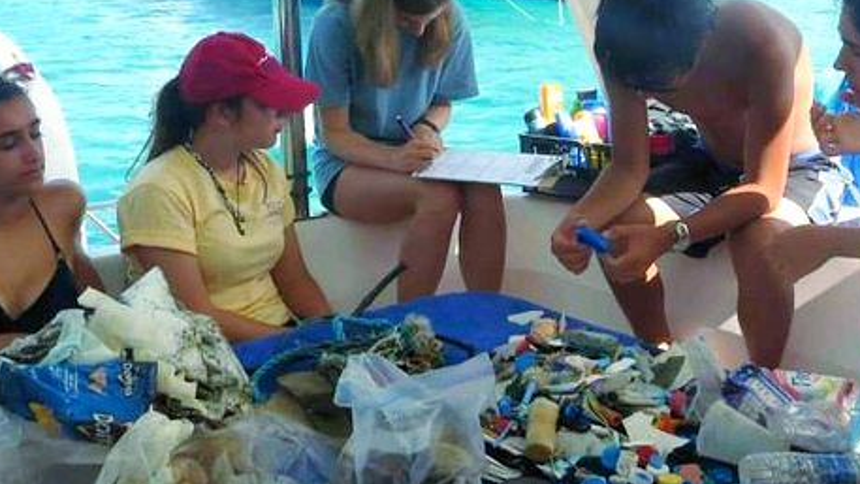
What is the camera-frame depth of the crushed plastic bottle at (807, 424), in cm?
139.2
